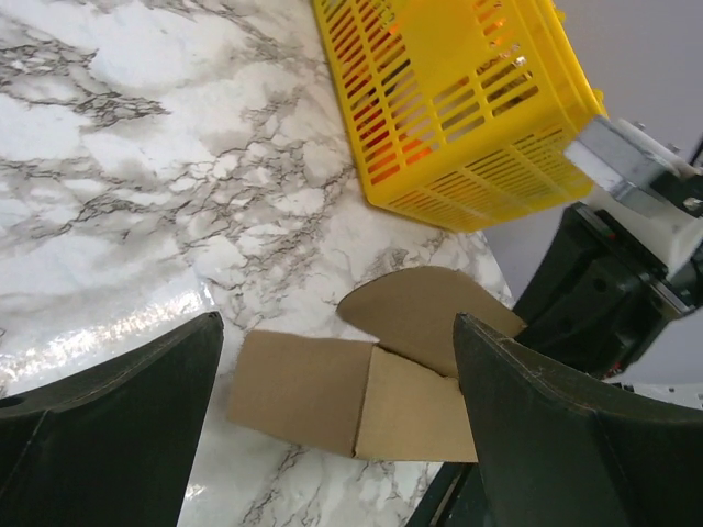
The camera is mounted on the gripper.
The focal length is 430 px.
1. Can you tell me which way the gripper should slide sideways to line up with the plain brown cardboard paper box at (385, 400)?
right
2. The yellow basket at (465, 96) must be brought in line with the gripper. Does it move left or right in the image?
left
3. is the plain brown cardboard paper box at (385, 400) farther from the camera than the yellow basket at (465, 96) or closer? one word please
closer
4. Picture-wise, is the plain brown cardboard paper box at (385, 400) up or down from the yellow basket at (465, 96)?
down
